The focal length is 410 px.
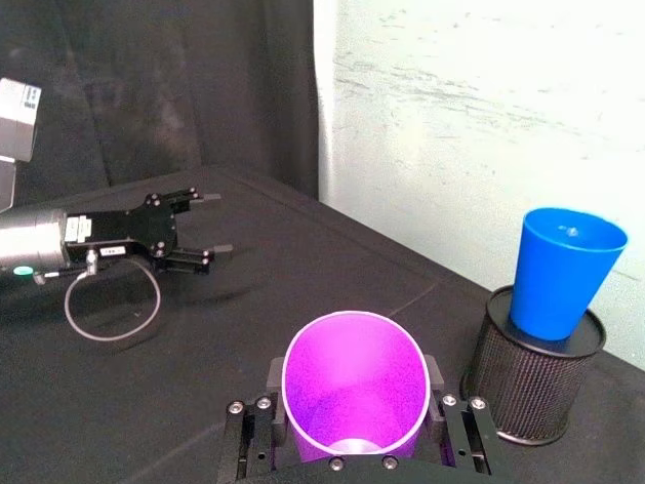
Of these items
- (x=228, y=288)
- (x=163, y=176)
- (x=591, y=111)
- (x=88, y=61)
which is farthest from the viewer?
(x=163, y=176)

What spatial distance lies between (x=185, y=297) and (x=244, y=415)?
1.206 feet

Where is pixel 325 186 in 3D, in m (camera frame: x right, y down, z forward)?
(0.009, -0.158, 1.148)

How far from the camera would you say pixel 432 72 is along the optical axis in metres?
0.763

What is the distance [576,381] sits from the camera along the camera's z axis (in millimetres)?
289

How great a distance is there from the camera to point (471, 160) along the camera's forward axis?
75.4 cm

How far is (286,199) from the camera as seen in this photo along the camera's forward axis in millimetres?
724

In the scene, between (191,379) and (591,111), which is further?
(591,111)

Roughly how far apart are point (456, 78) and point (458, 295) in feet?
1.451

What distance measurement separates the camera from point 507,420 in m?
0.316

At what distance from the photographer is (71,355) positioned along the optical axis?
0.397 metres

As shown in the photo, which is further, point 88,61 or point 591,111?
point 88,61

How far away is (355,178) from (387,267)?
1.768 ft

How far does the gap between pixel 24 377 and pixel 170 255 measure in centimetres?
17.6

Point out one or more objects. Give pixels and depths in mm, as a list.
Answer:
- cup (354, 378): 170 mm

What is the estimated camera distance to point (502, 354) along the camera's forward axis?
299mm

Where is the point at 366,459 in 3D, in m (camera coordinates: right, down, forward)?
(0.011, 0.056, 0.103)

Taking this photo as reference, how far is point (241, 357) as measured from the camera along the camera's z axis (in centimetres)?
39.9
